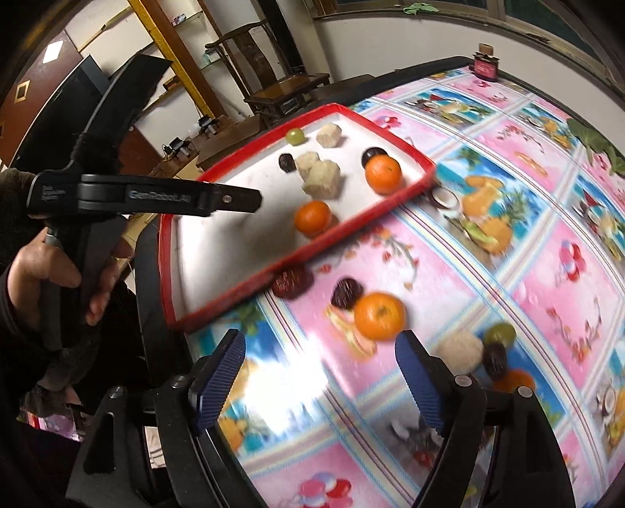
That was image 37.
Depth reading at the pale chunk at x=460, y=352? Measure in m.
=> Around 0.130 metres.
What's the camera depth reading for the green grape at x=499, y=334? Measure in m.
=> 0.127 metres, roughly.
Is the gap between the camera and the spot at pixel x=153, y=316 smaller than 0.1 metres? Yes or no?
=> No
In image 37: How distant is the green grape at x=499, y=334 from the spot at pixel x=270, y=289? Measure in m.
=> Looks like 0.192 metres.
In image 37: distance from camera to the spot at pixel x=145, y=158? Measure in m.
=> Around 1.454 metres.
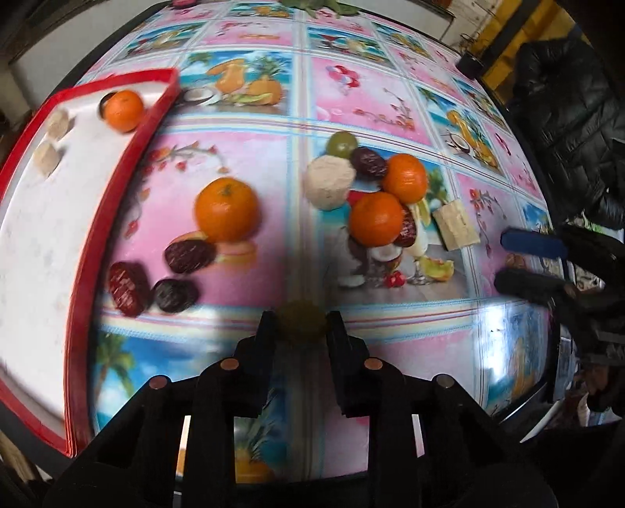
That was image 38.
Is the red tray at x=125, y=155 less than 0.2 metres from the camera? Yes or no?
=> Yes
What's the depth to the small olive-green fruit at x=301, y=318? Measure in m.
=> 0.114 metres from the camera.
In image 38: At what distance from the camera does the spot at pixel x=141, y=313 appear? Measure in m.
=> Looks like 0.114 metres.
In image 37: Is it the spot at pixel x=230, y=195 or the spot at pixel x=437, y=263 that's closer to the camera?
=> The spot at pixel x=230, y=195.
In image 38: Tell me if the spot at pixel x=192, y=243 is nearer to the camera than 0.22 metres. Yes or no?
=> Yes
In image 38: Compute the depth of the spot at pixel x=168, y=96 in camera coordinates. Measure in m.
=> About 0.135 metres from the camera.
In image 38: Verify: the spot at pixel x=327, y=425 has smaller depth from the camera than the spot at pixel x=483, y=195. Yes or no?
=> Yes
